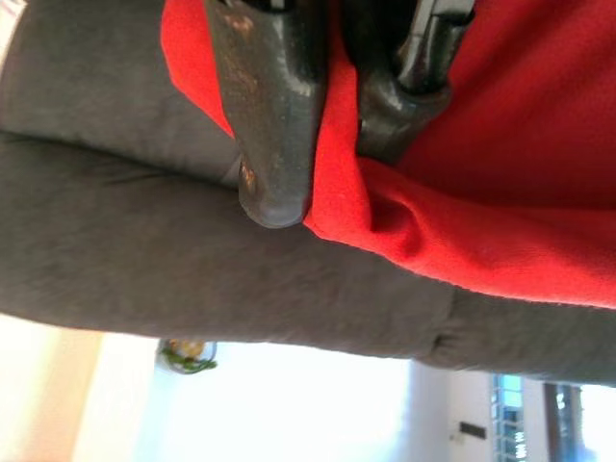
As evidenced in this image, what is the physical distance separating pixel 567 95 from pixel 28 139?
21.16 inches

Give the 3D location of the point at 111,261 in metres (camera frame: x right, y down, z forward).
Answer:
(-0.232, 0.035, 0.443)

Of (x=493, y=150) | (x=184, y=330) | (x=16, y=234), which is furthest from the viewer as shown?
(x=184, y=330)

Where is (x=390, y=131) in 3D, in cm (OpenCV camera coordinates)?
(1.2, -1.5, 5.8)

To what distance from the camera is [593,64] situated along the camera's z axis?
0.087 metres

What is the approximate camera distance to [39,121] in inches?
17.47

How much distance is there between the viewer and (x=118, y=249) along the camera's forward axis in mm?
445

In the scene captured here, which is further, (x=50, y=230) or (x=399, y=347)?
(x=399, y=347)

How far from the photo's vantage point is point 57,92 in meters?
0.437

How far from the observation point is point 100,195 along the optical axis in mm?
443

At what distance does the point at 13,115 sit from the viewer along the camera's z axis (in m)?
0.445

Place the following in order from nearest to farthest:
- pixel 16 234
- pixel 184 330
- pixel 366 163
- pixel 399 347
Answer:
pixel 366 163 < pixel 16 234 < pixel 184 330 < pixel 399 347

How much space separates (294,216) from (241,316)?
0.457 m

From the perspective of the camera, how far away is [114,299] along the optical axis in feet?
1.498

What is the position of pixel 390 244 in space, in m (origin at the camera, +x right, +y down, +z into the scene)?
(0.013, 0.002, 0.063)

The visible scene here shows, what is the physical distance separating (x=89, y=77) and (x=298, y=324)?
0.408 m

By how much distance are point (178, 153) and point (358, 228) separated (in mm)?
467

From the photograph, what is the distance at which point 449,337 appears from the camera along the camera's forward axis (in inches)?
26.54

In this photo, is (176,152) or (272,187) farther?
(176,152)

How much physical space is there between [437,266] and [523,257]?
0.66 inches

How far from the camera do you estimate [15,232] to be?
0.423m

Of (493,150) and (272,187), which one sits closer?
(272,187)
